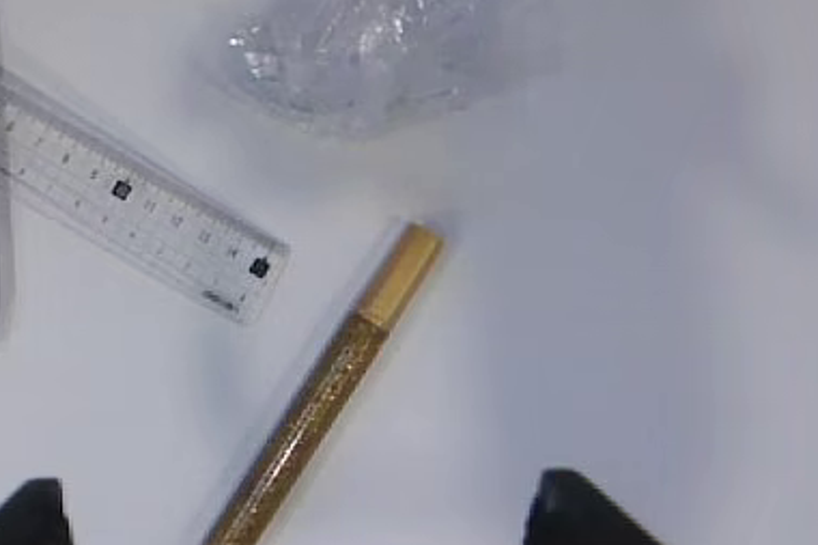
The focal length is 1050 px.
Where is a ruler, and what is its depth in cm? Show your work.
Position in the image: (69, 171)
Endpoints: (21, 198), (72, 111)
Span in the image = √((72 − 21)² + (198 − 111)²) = 101 px
Real span ≈ 3.3 cm
Distance = focal length × real span ÷ span in the image = 1050 × 3.3 ÷ 101 = 34.3 cm
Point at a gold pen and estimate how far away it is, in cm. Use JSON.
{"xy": [308, 418], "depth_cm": 32.1}
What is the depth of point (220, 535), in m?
0.327
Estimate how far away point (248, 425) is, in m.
0.335
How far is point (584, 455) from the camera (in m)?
0.320
